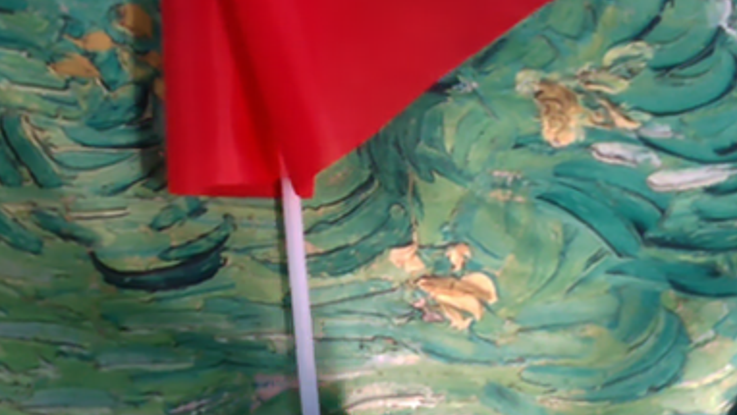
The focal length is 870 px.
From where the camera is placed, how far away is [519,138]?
28.8 cm

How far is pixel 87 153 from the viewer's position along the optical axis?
272 millimetres

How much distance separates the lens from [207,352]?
0.907 ft

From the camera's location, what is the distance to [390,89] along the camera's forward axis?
25.5cm

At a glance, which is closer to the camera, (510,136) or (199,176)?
(199,176)

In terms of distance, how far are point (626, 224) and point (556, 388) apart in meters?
0.058

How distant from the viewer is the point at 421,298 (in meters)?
0.284

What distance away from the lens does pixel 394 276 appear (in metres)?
0.283

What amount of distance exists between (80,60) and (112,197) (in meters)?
0.045

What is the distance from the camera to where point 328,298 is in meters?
0.281

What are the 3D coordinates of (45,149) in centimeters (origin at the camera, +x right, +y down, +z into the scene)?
(-10.2, -1.8, 27.1)

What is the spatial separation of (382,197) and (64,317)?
109 mm

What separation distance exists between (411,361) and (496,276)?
39 mm

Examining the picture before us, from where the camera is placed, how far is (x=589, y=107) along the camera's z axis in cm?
29.0

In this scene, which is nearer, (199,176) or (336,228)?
(199,176)

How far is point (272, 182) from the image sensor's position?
273mm

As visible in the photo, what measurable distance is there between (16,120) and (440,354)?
6.09 inches

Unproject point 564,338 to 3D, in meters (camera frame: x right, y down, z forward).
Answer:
(0.063, 0.043, 0.288)

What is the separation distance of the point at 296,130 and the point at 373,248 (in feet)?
0.191

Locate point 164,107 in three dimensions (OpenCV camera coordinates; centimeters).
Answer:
(-6.5, -3.2, 27.6)

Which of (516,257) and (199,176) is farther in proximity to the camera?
(516,257)
